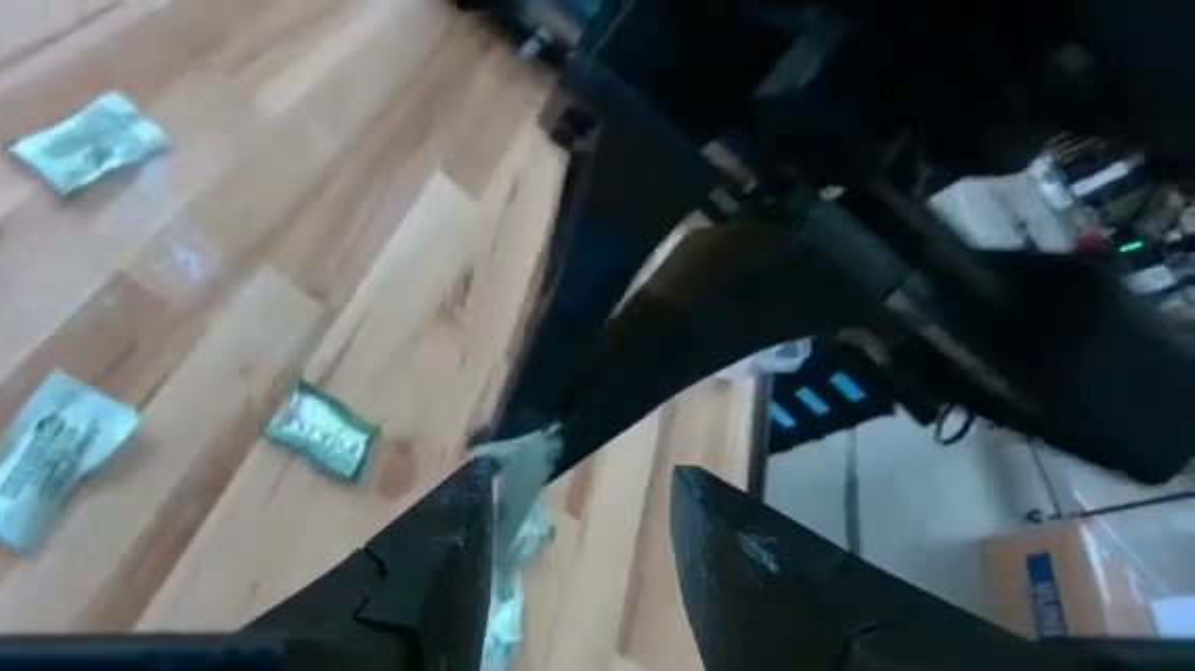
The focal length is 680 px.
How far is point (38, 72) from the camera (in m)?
0.300
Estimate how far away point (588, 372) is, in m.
0.133
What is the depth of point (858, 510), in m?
2.279
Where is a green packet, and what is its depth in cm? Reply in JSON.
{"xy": [74, 426], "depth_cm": 25.3}
